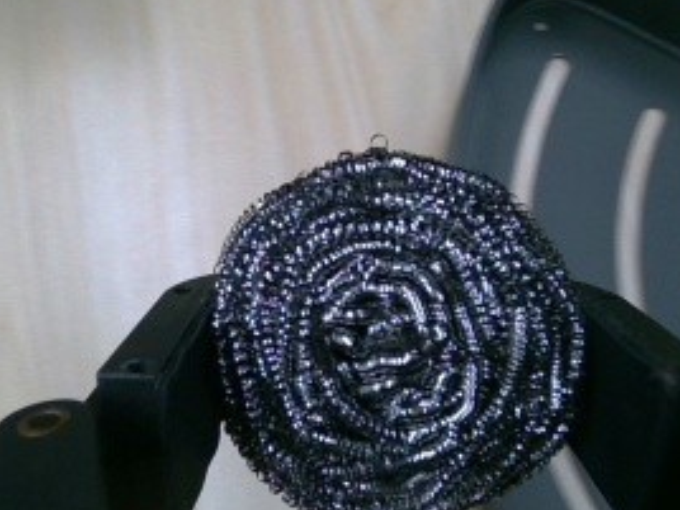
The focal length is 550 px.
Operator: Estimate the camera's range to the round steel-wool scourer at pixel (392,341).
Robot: 6.4cm
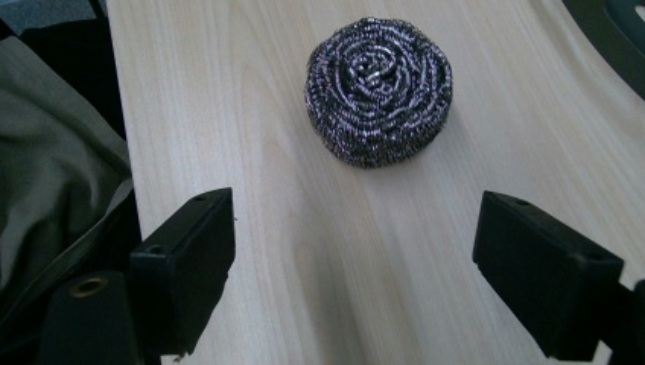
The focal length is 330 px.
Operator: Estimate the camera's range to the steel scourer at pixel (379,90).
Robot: 12.0cm
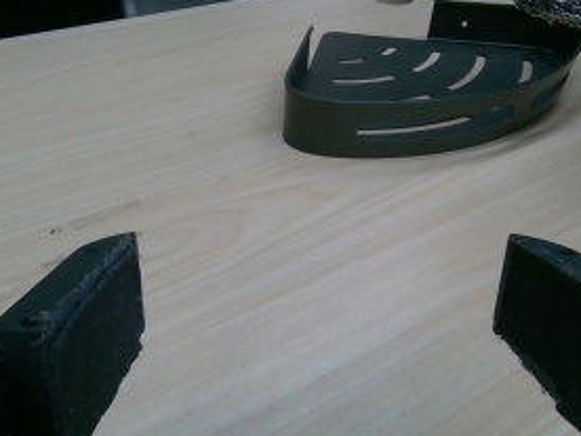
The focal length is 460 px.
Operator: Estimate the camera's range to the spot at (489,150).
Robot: 31.7cm
